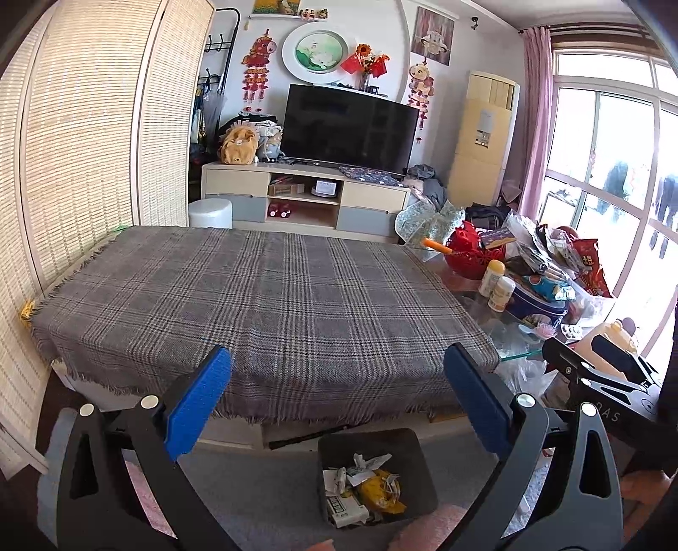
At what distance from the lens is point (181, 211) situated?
1.17 metres

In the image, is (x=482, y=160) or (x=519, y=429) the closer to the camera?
(x=519, y=429)

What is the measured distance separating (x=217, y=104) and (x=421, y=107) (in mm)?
1772

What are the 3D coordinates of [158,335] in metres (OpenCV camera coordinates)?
(-0.291, 0.099, 0.337)

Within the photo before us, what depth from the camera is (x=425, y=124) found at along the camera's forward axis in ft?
6.61

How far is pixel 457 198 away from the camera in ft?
6.47

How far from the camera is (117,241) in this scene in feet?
1.85

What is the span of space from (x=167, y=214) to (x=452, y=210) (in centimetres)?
194.0

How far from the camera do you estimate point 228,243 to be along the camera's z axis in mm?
667

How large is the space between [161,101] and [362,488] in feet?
4.61

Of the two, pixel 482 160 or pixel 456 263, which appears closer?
pixel 456 263

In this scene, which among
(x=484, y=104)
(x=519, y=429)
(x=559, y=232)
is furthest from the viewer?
(x=484, y=104)

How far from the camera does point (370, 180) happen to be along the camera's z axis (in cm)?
169.9

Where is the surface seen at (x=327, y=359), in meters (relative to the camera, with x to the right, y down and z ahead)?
(-0.019, 0.130, 0.378)

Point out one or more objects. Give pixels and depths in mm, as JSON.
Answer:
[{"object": "dark bin", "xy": [409, 445], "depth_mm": 413}, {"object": "worktop", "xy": [263, 297], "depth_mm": 486}]

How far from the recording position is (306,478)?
48.4cm

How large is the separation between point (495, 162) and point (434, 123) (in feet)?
2.26

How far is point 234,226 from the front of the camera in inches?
68.31
